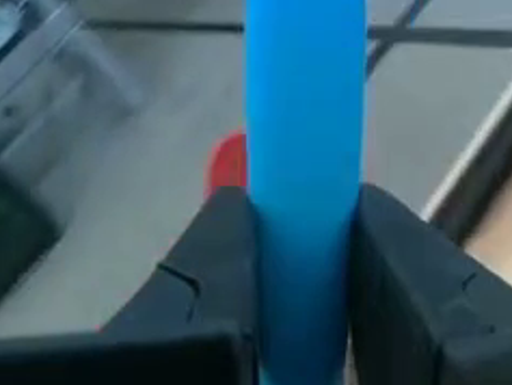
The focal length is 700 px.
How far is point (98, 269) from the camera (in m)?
2.449
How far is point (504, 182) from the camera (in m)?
0.447
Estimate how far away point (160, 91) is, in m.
3.270
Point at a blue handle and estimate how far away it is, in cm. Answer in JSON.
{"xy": [301, 27], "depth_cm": 9.0}
